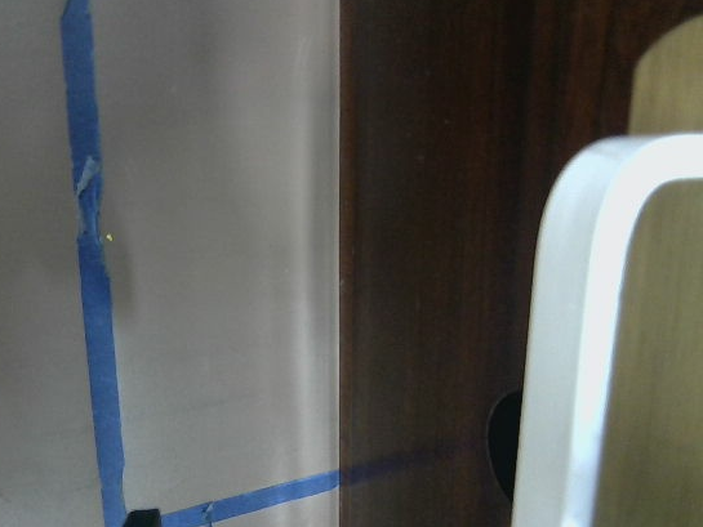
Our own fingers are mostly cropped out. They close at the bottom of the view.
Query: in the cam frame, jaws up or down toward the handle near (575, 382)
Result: up
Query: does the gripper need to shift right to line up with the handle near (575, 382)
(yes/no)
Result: yes
